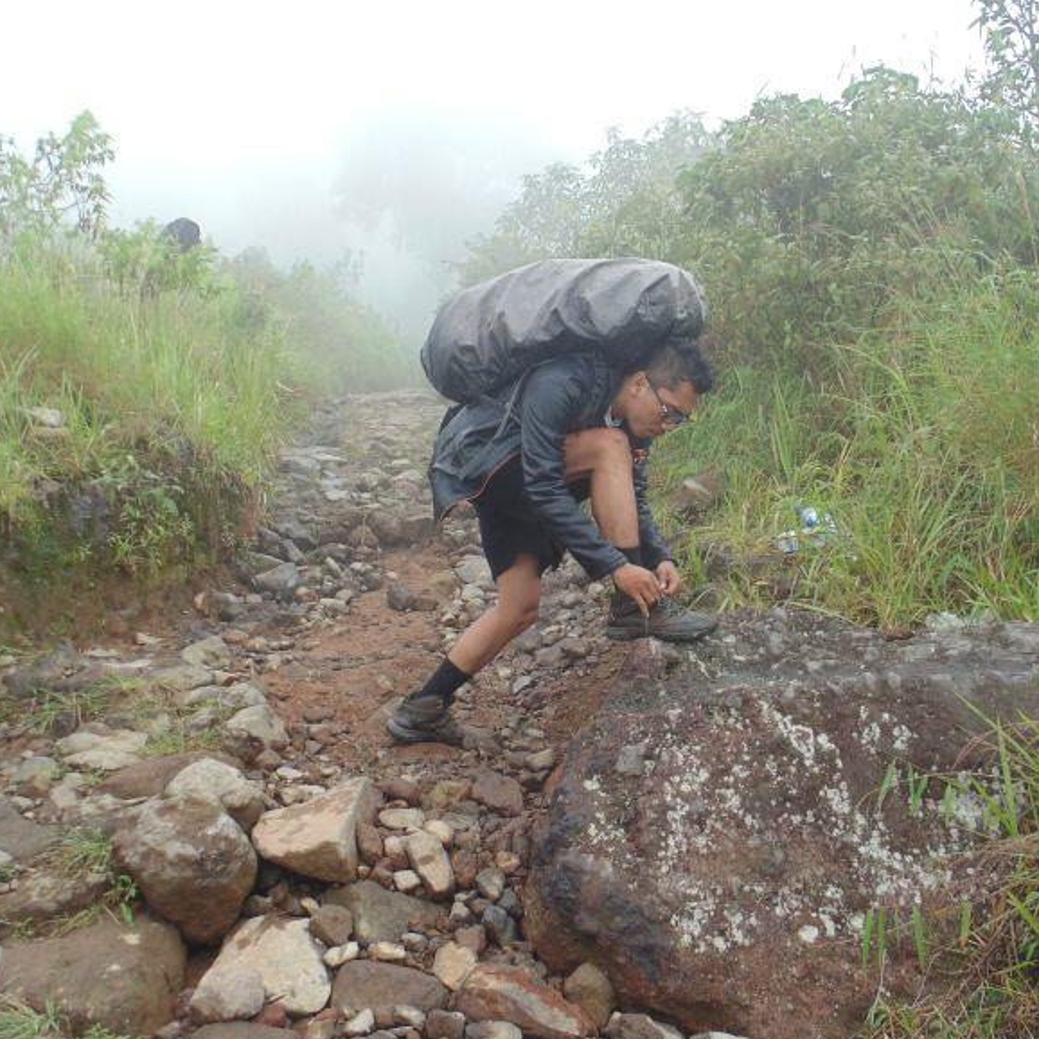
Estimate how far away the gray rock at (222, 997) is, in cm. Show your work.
Opposite edges: (189, 998), (266, 998)
Physical size ≈ 14.8 cm
Apparent size = 266 − 189 = 77 px
Focal length ≈ 900 px
Distance from the camera = focal length × physical size / apparent size = 900 × 14.8 / 77 = 173.0 cm
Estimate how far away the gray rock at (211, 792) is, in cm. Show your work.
Opposite edges: (176, 774), (264, 810)
Physical size ≈ 22.8 cm
Apparent size = √((264 − 176)² + (810 − 774)²) = 95 px
Distance from the camera = focal length × physical size / apparent size = 900 × 22.8 / 95 = 216.0 cm
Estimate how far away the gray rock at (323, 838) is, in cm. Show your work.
Opposite edges: (255, 824), (371, 824)
Physical size ≈ 26.8 cm
Apparent size = 371 − 255 = 116 px
Distance from the camera = focal length × physical size / apparent size = 900 × 26.8 / 116 = 207.9 cm
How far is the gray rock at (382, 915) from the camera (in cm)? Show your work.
Opposite edges: (325, 896), (430, 930)
Physical size ≈ 25.1 cm
Apparent size = √((430 − 325)² + (930 − 896)²) = 110 px
Distance from the camera = focal length × physical size / apparent size = 900 × 25.1 / 110 = 205.4 cm
